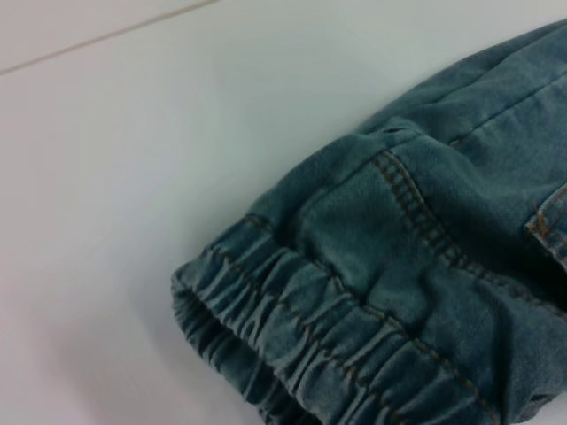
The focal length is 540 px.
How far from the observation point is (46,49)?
295 mm

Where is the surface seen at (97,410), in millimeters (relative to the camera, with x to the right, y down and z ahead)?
(-70, 76, 212)

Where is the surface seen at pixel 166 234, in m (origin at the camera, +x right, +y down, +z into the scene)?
(-0.051, 0.009, 0.251)

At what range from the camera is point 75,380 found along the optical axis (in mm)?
216

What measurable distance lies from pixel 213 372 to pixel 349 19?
0.746 feet

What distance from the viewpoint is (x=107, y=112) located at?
11.00 inches

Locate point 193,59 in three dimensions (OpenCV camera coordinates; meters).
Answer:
(-0.047, -0.087, 0.303)

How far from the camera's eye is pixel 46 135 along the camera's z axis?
268 millimetres

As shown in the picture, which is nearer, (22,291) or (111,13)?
(22,291)

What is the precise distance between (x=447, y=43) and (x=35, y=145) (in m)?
0.243

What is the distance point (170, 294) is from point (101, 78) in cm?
12.9

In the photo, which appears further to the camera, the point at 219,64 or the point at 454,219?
the point at 219,64

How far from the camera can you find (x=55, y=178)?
0.258 metres

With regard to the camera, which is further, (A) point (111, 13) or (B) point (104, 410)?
(A) point (111, 13)

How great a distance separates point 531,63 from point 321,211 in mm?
166

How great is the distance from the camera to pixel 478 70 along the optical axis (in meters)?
0.298

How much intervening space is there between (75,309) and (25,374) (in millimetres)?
31

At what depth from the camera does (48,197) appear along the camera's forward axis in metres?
0.253

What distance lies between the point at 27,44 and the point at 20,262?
12.9 cm

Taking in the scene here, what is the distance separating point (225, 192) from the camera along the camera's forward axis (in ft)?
0.867

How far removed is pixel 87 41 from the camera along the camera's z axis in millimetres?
300
